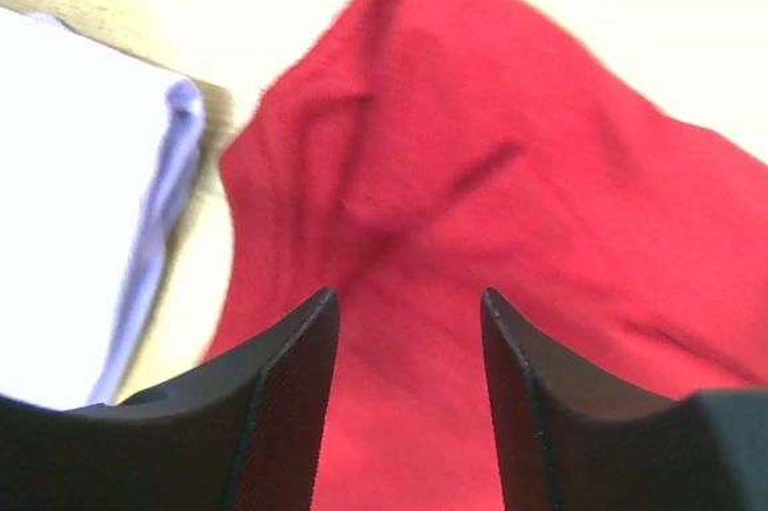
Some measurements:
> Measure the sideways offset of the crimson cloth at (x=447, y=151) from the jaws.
Right: 0.013 m.
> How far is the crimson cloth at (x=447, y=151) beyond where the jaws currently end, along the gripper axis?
About 0.054 m.
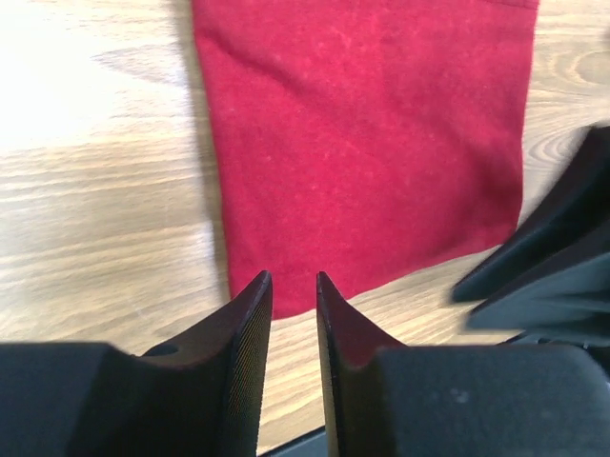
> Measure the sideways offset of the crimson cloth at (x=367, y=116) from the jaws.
Right: 0.043 m.
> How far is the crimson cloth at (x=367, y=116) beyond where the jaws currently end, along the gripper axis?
About 0.117 m.
